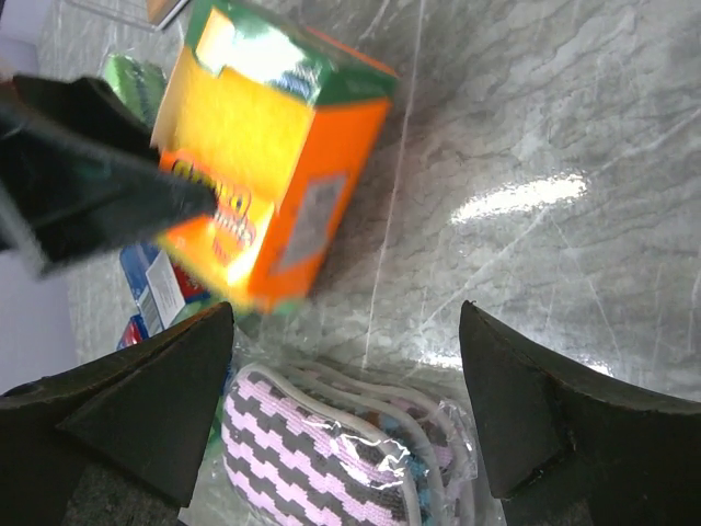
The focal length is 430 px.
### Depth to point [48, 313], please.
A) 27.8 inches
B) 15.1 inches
A

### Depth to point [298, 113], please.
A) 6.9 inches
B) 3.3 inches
A

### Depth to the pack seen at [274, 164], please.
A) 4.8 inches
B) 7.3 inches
B

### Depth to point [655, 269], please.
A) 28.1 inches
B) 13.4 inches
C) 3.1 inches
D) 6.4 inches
D

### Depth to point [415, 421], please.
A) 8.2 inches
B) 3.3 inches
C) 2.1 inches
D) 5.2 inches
A

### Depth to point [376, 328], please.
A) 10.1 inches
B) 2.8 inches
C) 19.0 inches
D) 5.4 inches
A

